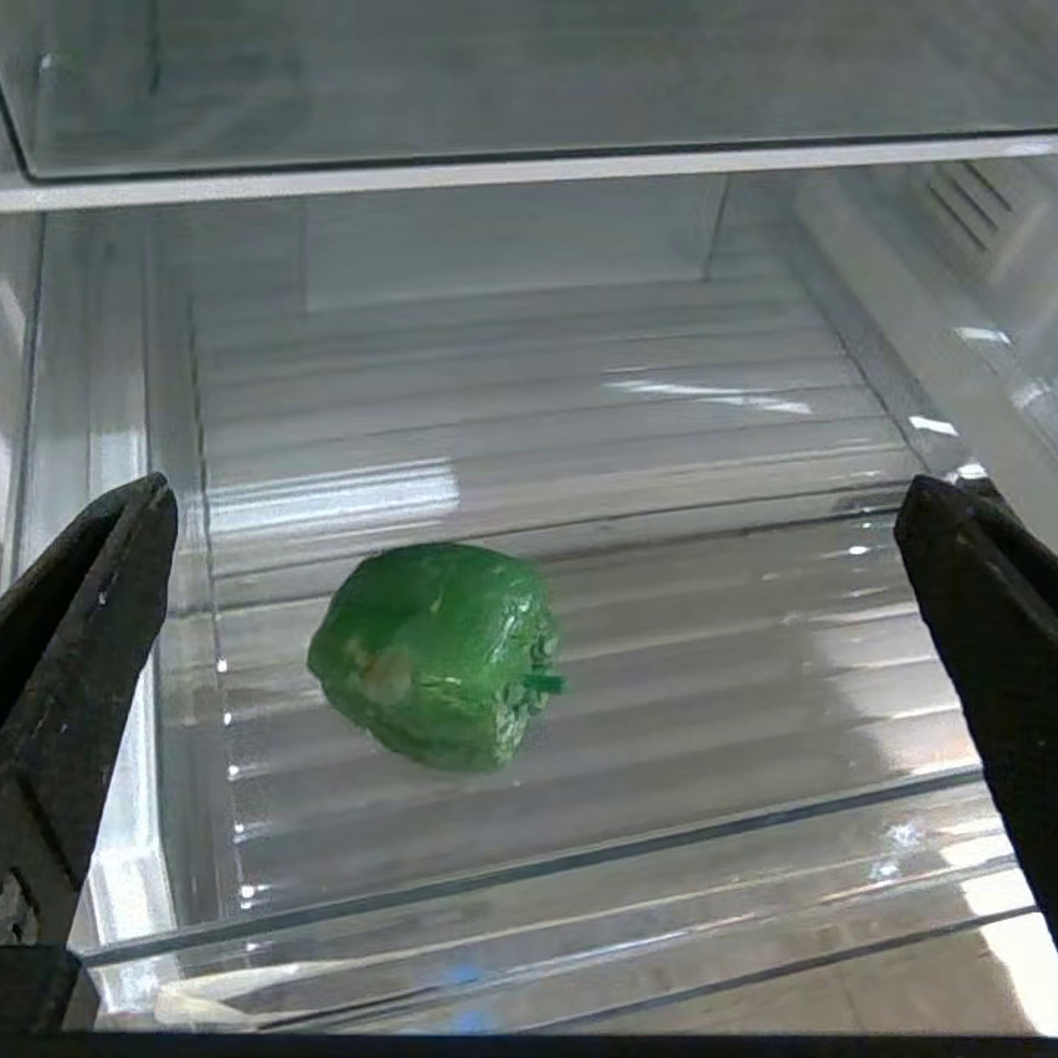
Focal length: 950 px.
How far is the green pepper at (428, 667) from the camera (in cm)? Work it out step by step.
Actual span ≈ 7.3 cm
Edges: (376, 739), (512, 556)
Span in the image = sqrt((512 - 376)^2 + (739 - 556)^2) = 228 px
Depth = focal length * actual span / span in the image = 950 * 7.3 / 228 = 30.4 cm
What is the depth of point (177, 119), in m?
0.30
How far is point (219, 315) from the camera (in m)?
0.46
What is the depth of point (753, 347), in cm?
47.9
